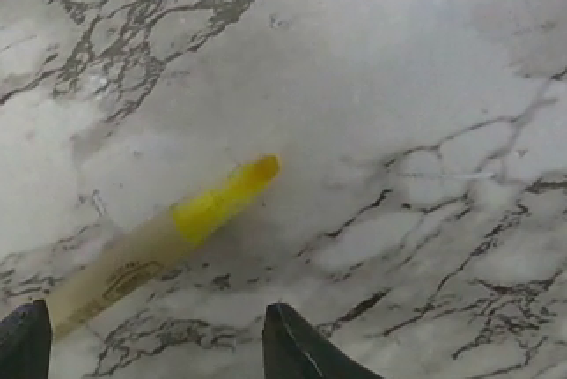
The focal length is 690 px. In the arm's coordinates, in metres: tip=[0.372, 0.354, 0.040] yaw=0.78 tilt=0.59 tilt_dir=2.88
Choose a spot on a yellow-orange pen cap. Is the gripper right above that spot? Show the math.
Yellow-orange pen cap: at (198, 217)
Where the gripper would land: (185, 284)
Gap right in the picture ~ 0.005 m
Gap up in the picture ~ 0.019 m
Picture right, in the arm's axes = (cos(yaw), sin(yaw)) = (cos(0.78), sin(0.78)) = (0.711, 0.703)
Picture up, in the arm's axes = (-sin(yaw), cos(yaw)) = (-0.703, 0.711)
Move = gap right * picture right + gap up * picture up = 0.005 * (0.711, 0.703) + 0.019 * (-0.703, 0.711) = (-0.010, 0.017) m
Target = tip + move = (0.372, 0.354) + (-0.010, 0.017) = (0.362, 0.371) m
Distance to move = sqrt((-0.010)**2 + 0.017**2) = 0.01972 m
Lined up (within 0.02 m)? 0.01972 < 0.02, so yes
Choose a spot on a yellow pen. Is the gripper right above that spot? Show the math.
Yellow pen: at (150, 249)
Where the gripper would land: (185, 284)
Gap right in the picture ~ -0.006 m
Gap up in the picture ~ 0.011 m
Picture right, in the arm's axes = (cos(yaw), sin(yaw)) = (cos(0.78), sin(0.78)) = (0.711, 0.703)
Picture up, in the arm's axes = (-sin(yaw), cos(yaw)) = (-0.703, 0.711)
Move = gap right * picture right + gap up * picture up = -0.006 * (0.711, 0.703) + 0.011 * (-0.703, 0.711) = (-0.012, 0.004) m
Target = tip + move = (0.372, 0.354) + (-0.012, 0.004) = (0.360, 0.358) m
Distance to move = sqrt((-0.012)**2 + 0.004**2) = 0.013 m
Lined up (within 0.02 m)? 0.013 < 0.02, so yes
